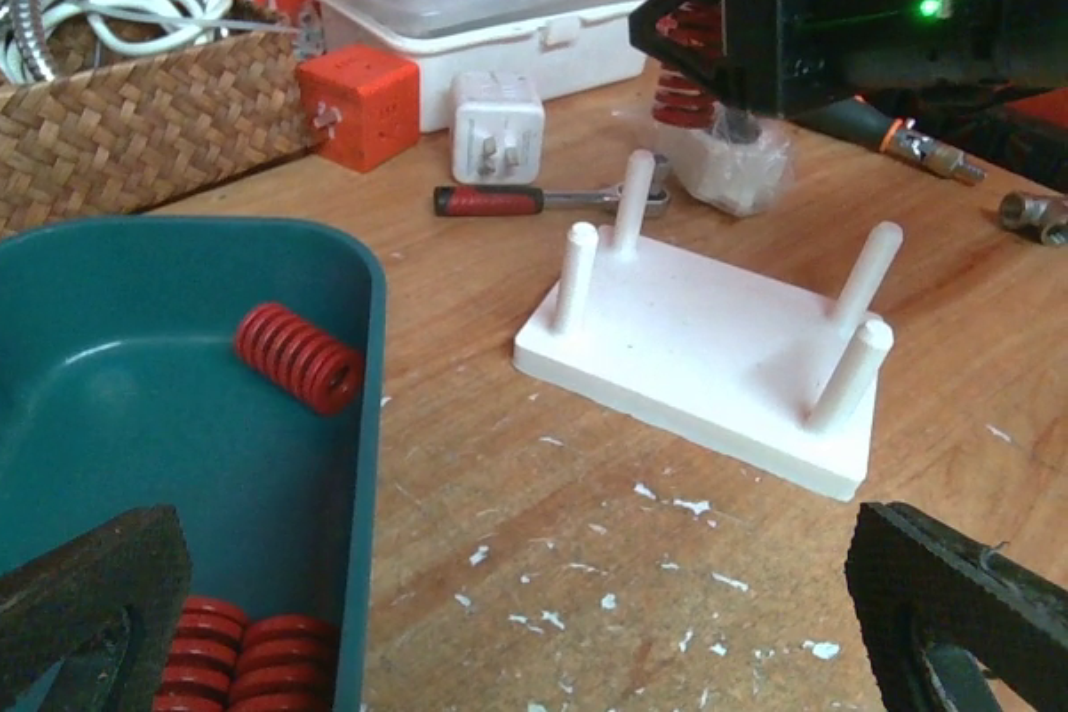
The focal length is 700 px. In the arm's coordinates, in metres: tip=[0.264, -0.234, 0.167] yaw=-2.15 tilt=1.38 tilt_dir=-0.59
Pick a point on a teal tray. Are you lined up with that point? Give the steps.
Teal tray: pixel (95, 396)
Going straight down, the gripper lands: below the picture
Error right in the picture: about -0.171 m
Error up in the picture: about 0.151 m
Picture right, in the arm's axes = (cos(yaw), sin(yaw)) = (cos(-2.15), sin(-2.15)) = (-0.547, -0.837)
Picture up, in the arm's axes = (-sin(yaw), cos(yaw)) = (0.837, -0.547)
Move = error right * picture right + error up * picture up = -0.171 * (-0.547, -0.837) + 0.151 * (0.837, -0.547) = (0.220, 0.061) m
Target = tip + move = (0.264, -0.234) + (0.220, 0.061) = (0.484, -0.173) m
Length of the move = sqrt(0.220^2 + 0.061^2) = 0.228 m
Lined up (within 0.02 m)? 0.228 >= 0.02, so no
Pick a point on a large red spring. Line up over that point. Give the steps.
Large red spring: pixel (318, 370)
Going straight down, the gripper lands: below the picture
Error right in the picture: about -0.073 m
Error up in the picture: about 0.152 m
Picture right, in the arm's axes = (cos(yaw), sin(yaw)) = (cos(-2.15), sin(-2.15)) = (-0.547, -0.837)
Picture up, in the arm's axes = (-sin(yaw), cos(yaw)) = (0.837, -0.547)
Move = error right * picture right + error up * picture up = -0.073 * (-0.547, -0.837) + 0.152 * (0.837, -0.547) = (0.167, -0.022) m
Target = tip + move = (0.264, -0.234) + (0.167, -0.022) = (0.431, -0.256) m
Length of the move = sqrt(0.167^2 + (-0.022)^2) = 0.168 m
Lined up already (within 0.02 m)? 0.168 >= 0.02, so no
